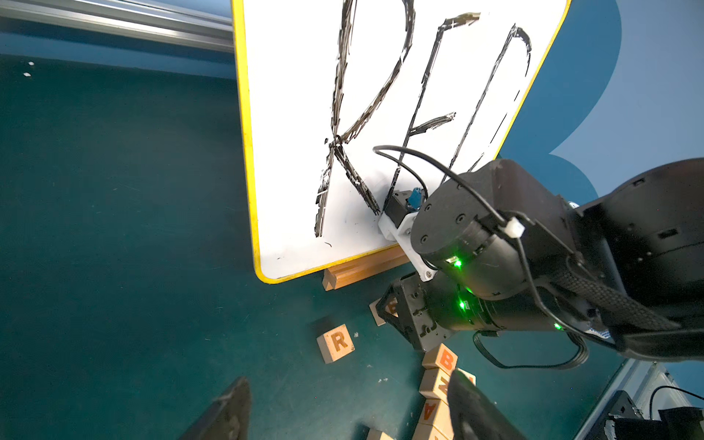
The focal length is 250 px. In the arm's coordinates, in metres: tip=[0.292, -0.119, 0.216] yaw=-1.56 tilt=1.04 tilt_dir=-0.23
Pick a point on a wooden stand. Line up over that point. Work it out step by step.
Wooden stand: pixel (358, 269)
Going straight down, the gripper lands at: (275, 382)
Error right in the picture ≈ 0.071 m
Error up in the picture ≈ 0.107 m
Picture right, in the arm's axes = (cos(yaw), sin(yaw)) = (cos(-1.56), sin(-1.56)) = (0.011, -1.000)
Picture up, in the arm's axes = (-sin(yaw), cos(yaw)) = (1.000, 0.011)
Move = error right × picture right + error up × picture up = 0.071 × (0.011, -1.000) + 0.107 × (1.000, 0.011) = (0.108, -0.070) m
New position = tip + move = (0.292, -0.119) + (0.108, -0.070) = (0.400, -0.189) m
Distance to move = √(0.108² + (-0.070)²) = 0.129 m
Lined up before the move (within 0.02 m)? 0.129 ≥ 0.02, so no
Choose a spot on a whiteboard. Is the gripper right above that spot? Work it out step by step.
Whiteboard: pixel (358, 75)
Going straight down, the gripper lands at: (275, 382)
Error right in the picture ≈ 0.005 m
Error up in the picture ≈ 0.182 m
Picture right, in the arm's axes = (cos(yaw), sin(yaw)) = (cos(-1.56), sin(-1.56)) = (0.011, -1.000)
Picture up, in the arm's axes = (-sin(yaw), cos(yaw)) = (1.000, 0.011)
Move = error right × picture right + error up × picture up = 0.005 × (0.011, -1.000) + 0.182 × (1.000, 0.011) = (0.182, -0.003) m
New position = tip + move = (0.292, -0.119) + (0.182, -0.003) = (0.474, -0.122) m
Distance to move = √(0.182² + (-0.003)²) = 0.182 m
Lined up (within 0.02 m)? 0.182 ≥ 0.02, so no
